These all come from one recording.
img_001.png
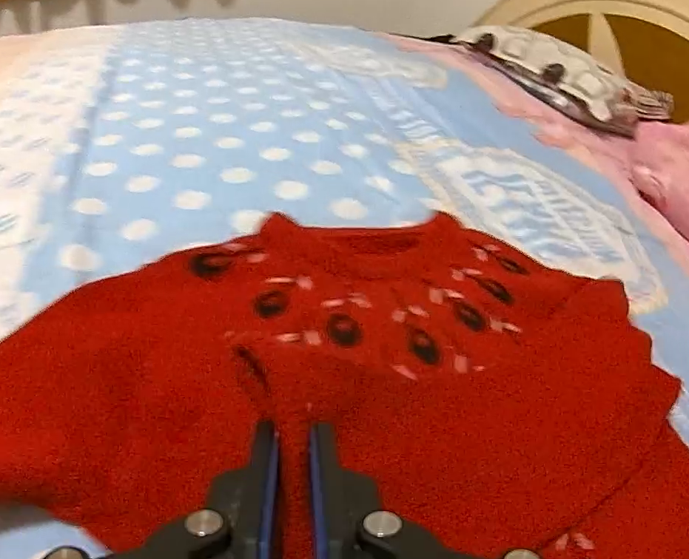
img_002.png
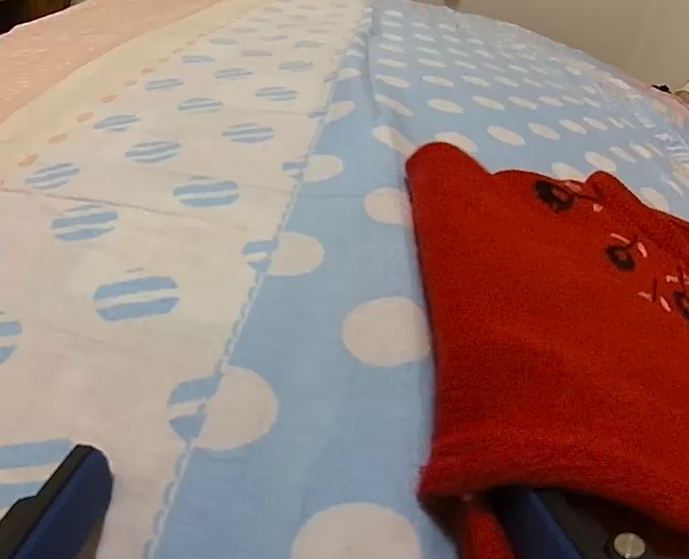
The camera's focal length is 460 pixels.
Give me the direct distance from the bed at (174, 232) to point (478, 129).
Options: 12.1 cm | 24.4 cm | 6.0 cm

24.4 cm

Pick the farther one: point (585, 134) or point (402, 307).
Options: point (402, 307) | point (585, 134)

point (585, 134)

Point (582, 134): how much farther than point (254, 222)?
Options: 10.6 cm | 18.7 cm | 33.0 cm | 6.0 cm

18.7 cm

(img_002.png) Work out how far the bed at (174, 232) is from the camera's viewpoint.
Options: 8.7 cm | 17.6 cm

17.6 cm

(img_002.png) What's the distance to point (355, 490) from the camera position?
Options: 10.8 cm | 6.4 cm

10.8 cm

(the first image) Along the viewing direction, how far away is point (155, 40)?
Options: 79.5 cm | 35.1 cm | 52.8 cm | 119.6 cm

79.5 cm

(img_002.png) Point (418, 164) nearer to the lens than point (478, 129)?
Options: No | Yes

Yes

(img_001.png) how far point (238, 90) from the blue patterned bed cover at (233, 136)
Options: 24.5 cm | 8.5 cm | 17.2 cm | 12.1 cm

17.2 cm

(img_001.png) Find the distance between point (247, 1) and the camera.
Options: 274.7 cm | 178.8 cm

178.8 cm

